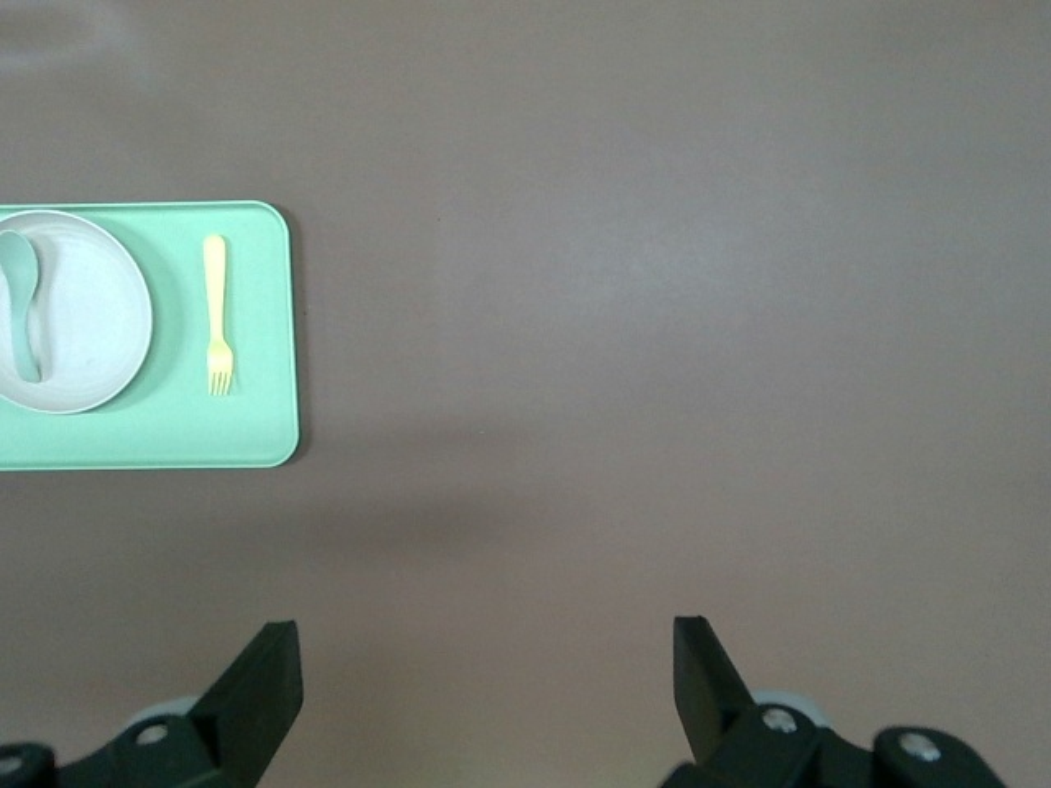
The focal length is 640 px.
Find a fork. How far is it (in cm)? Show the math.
Pixel: (215, 314)
Edge pixels: (216, 235), (221, 394)
Apparent size = sqrt((221 - 216)^2 + (394 - 235)^2) = 159 px
True size: about 15.8 cm
Distance = focal length * true size / apparent size = 640 * 15.8 / 159 = 63.6 cm
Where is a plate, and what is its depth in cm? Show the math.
Pixel: (91, 320)
Edge pixels: (76, 215), (76, 411)
Apparent size = 411 - 215 = 196 px
True size: about 19.5 cm
Distance = focal length * true size / apparent size = 640 * 19.5 / 196 = 63.7 cm
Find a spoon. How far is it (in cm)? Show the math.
Pixel: (20, 302)
Edge pixels: (20, 233), (20, 378)
Apparent size = 378 - 233 = 145 px
True size: about 14.3 cm
Distance = focal length * true size / apparent size = 640 * 14.3 / 145 = 63.1 cm
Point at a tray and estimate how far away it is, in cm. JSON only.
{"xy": [215, 430], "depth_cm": 64.6}
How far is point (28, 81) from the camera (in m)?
0.615
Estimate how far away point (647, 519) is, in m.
0.649
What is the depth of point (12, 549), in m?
0.665
